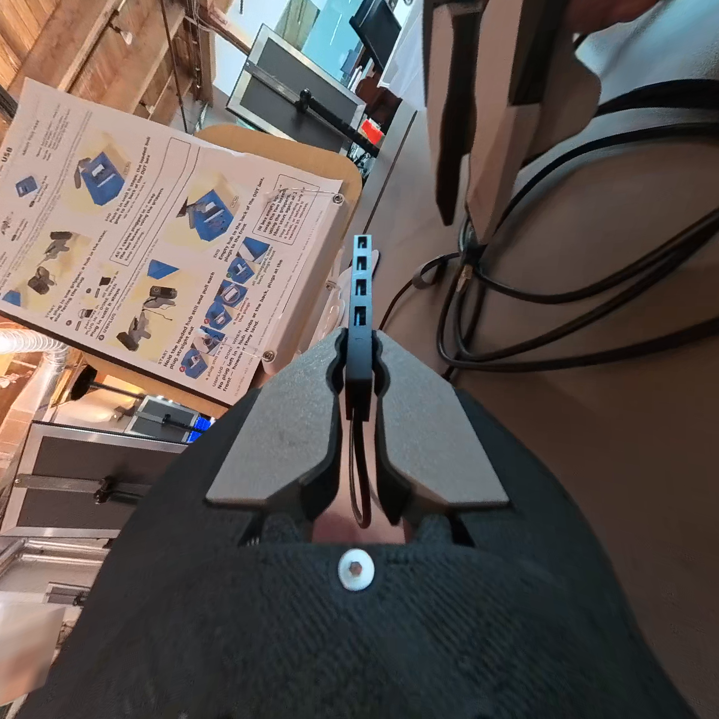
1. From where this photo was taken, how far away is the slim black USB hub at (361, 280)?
About 15.4 centimetres from the camera.
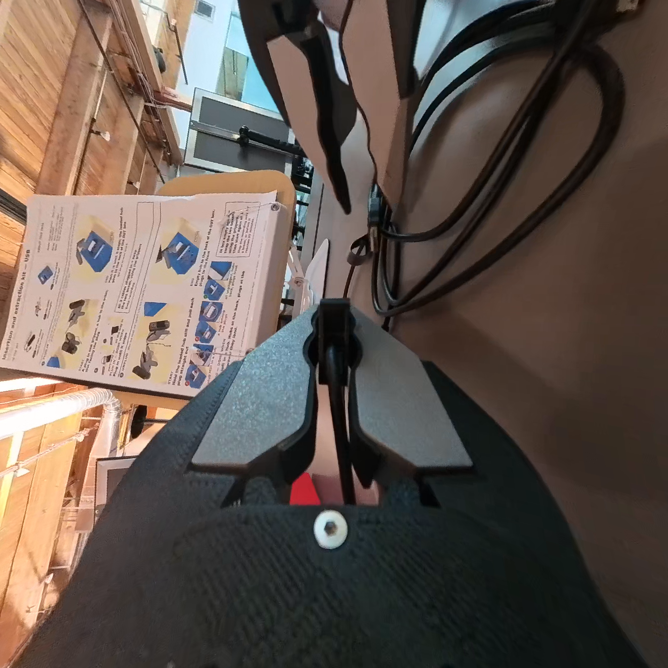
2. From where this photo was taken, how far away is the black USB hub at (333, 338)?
About 10.1 centimetres from the camera.
